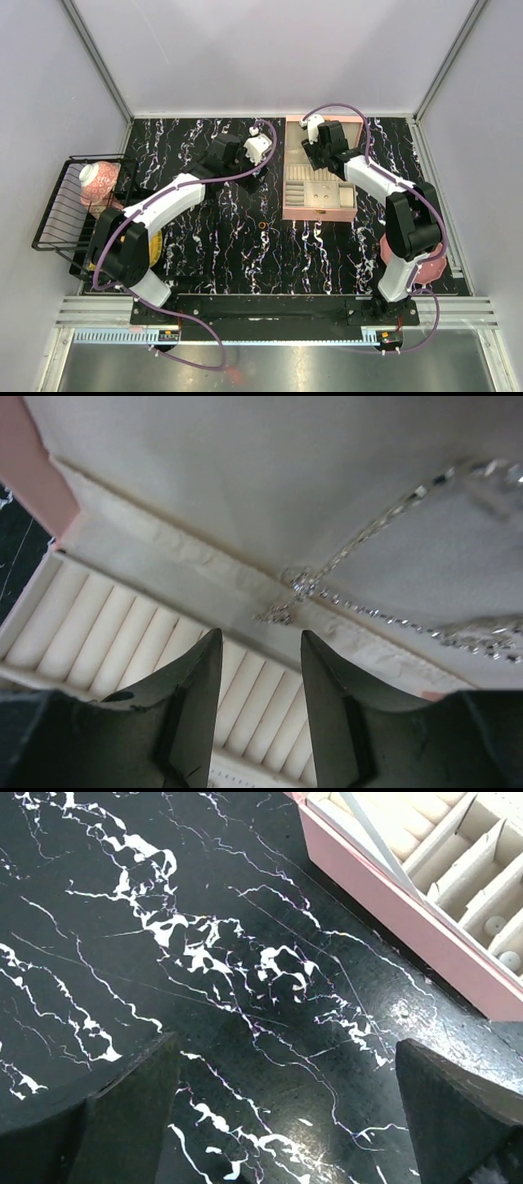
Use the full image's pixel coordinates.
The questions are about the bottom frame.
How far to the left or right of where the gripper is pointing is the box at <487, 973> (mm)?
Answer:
right 101 mm
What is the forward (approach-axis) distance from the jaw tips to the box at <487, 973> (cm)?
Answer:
6.6 cm
